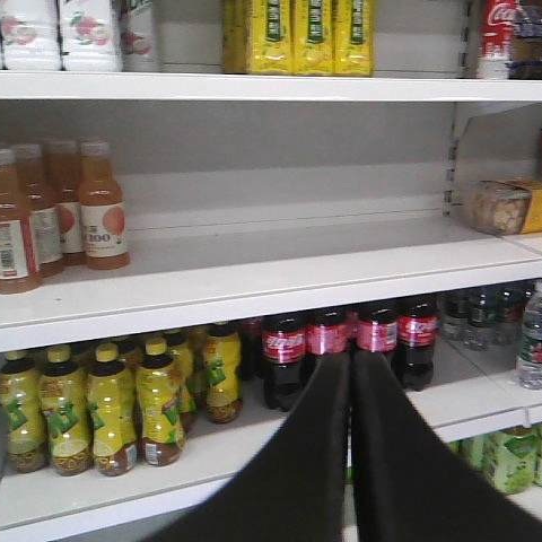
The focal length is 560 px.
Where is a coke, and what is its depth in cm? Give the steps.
Position in the image: (285, 330)
Edges: (265, 362), (301, 361)
Span in pixels = √((301 - 265)² + (362 - 361)²) = 36 px
Actual span ≈ 6.4 cm
Distance = focal length · actual span / span in pixels = 560 · 6.4 / 36 = 99.6 cm
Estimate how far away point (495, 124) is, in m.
1.24
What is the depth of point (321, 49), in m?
0.81
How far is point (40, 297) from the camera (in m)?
0.77
